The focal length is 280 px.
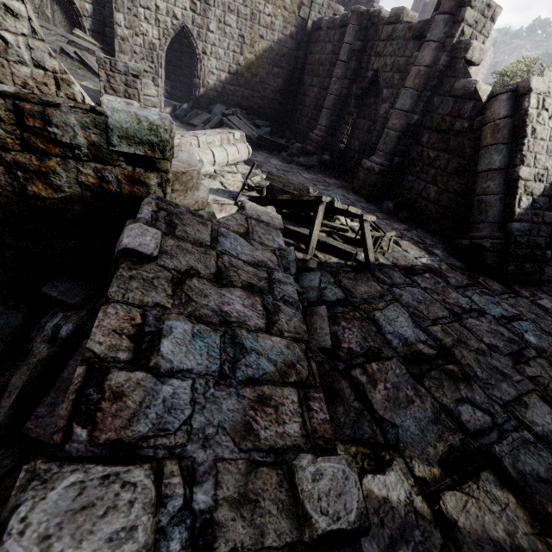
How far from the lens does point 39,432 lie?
6.21 feet

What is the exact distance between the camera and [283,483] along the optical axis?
122 centimetres

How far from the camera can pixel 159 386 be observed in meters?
1.22

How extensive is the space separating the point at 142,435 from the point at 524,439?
4.12m

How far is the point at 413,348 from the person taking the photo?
12.9 feet

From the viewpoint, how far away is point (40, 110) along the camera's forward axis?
183cm

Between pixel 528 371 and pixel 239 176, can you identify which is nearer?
pixel 528 371

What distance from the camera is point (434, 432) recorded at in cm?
292

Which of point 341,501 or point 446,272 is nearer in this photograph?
point 341,501

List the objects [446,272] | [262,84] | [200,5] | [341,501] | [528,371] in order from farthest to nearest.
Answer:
1. [262,84]
2. [200,5]
3. [446,272]
4. [528,371]
5. [341,501]

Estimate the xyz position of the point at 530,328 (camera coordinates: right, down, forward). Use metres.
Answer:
(4.80, 0.99, 5.21)

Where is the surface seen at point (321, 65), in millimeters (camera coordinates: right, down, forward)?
(2312, -10769, 14094)

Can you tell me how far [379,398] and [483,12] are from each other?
11070mm

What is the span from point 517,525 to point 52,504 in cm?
347

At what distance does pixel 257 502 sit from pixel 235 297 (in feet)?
3.53

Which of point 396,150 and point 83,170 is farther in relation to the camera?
point 396,150

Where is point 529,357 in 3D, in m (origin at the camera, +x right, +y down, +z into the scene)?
(4.08, 1.31, 4.45)

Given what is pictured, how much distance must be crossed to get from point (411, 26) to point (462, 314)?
33.8ft

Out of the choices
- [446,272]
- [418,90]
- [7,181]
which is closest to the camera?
[7,181]

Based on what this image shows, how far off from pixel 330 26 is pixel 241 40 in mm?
4578

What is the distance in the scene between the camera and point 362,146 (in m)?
12.0

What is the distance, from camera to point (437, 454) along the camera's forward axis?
2.73m

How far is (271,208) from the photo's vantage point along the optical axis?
3117 mm
